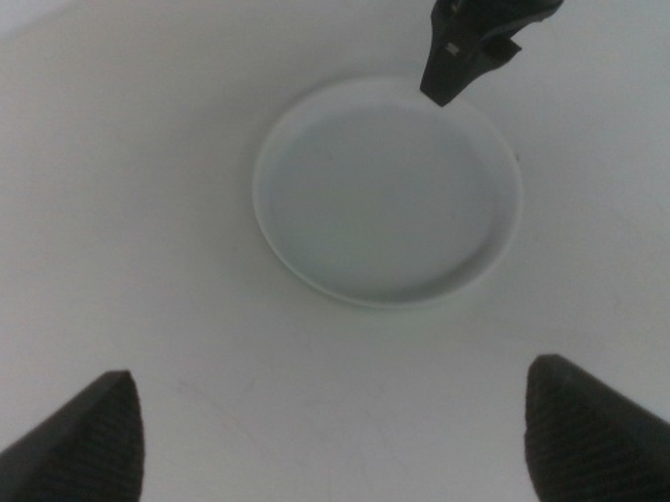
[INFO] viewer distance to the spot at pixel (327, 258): 45cm.
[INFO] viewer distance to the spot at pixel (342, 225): 47cm.
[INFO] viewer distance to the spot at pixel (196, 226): 47cm.
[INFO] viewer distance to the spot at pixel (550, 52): 56cm.
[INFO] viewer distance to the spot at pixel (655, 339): 43cm.
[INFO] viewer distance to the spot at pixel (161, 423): 40cm.
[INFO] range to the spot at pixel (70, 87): 54cm.
